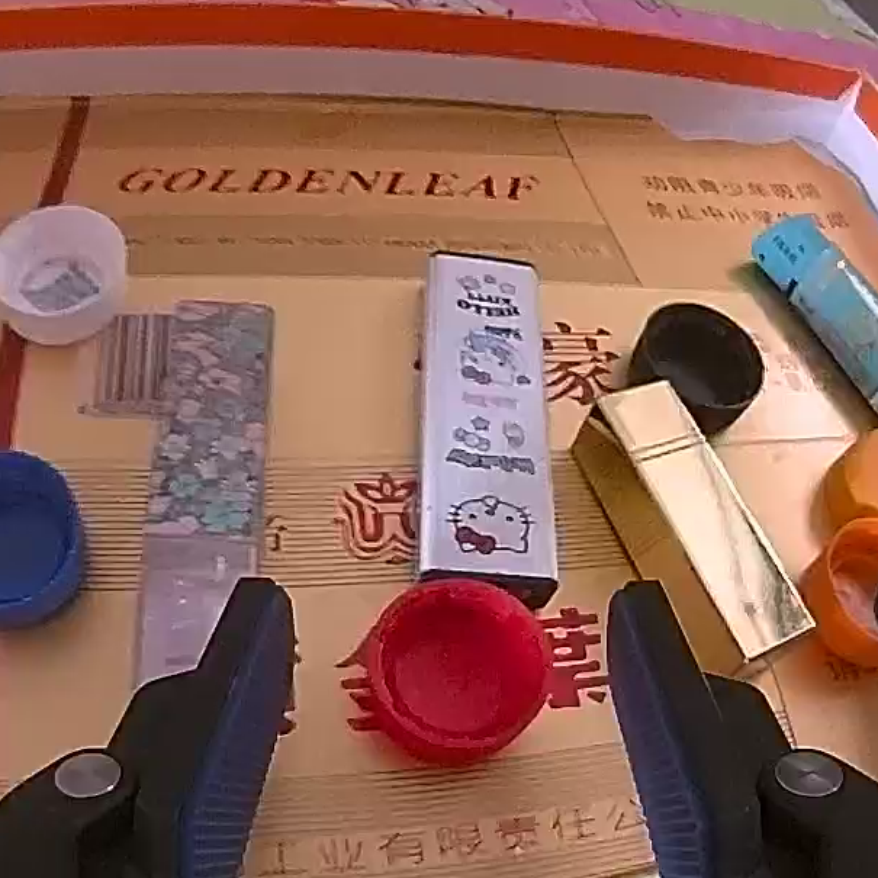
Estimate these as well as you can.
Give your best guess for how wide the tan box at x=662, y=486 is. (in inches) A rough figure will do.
1 in

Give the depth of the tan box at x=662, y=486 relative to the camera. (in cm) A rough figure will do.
16 cm

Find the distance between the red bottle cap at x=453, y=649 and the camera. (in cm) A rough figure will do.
15 cm

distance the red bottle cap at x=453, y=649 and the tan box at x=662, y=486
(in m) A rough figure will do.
0.05 m

